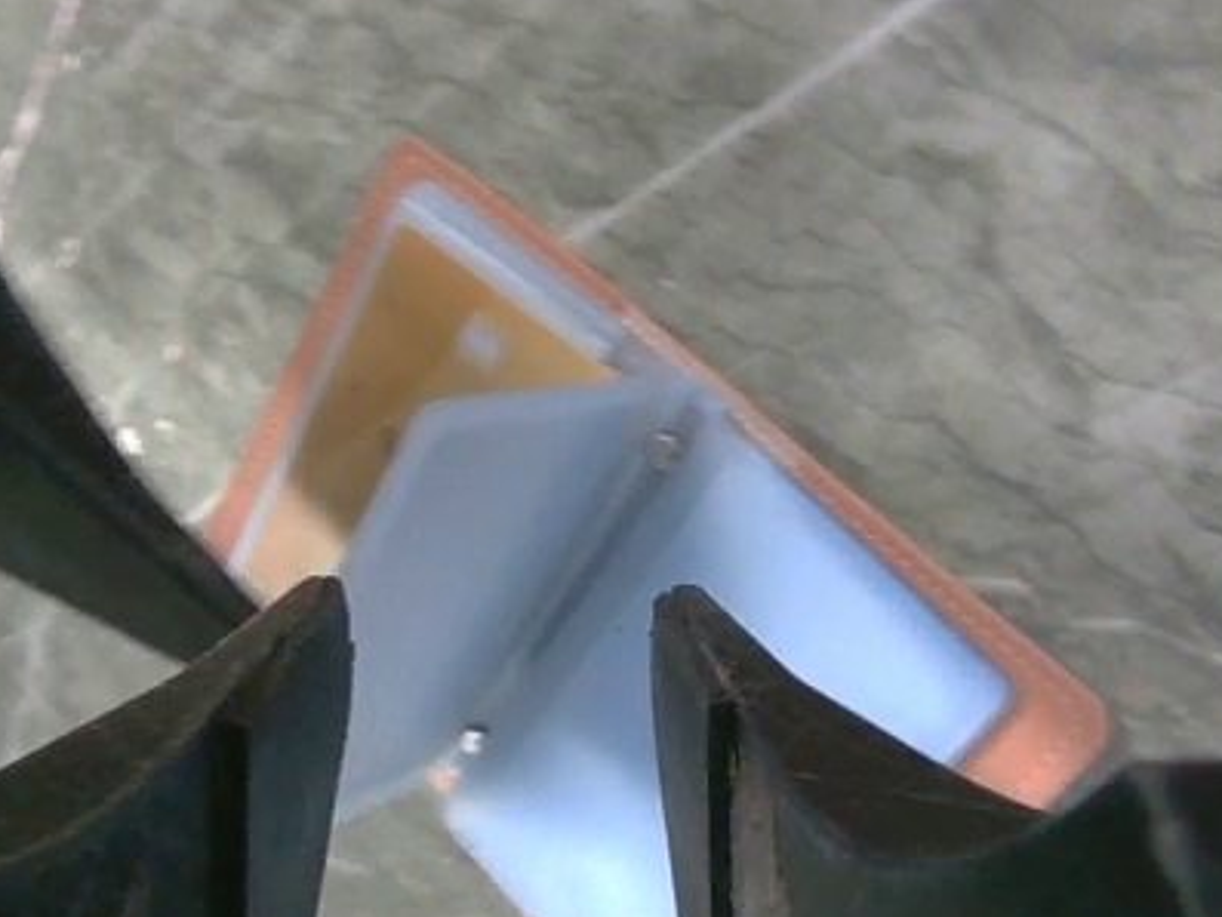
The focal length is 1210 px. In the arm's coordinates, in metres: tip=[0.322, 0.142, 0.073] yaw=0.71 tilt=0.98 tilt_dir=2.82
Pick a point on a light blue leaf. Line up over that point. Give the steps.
Light blue leaf: pixel (497, 543)
Spot straight below the gripper: (754, 533)
Error right in the picture ≈ -0.027 m
Error up in the picture ≈ -0.001 m
Picture right, in the arm's axes = (cos(yaw), sin(yaw)) = (cos(0.71), sin(0.71)) = (0.758, 0.652)
Picture up, in the arm's axes = (-sin(yaw), cos(yaw)) = (-0.652, 0.758)
Move = error right · picture right + error up · picture up = -0.027 · (0.758, 0.652) + (-0.001) · (-0.652, 0.758) = (-0.020, -0.018) m
Goal = tip + move = (0.322, 0.142) + (-0.020, -0.018) = (0.302, 0.124) m
Length of the move = √((-0.020)² + (-0.018)²) = 0.027 m
Lined up already (within 0.02 m)? 0.027 ≥ 0.02, so no
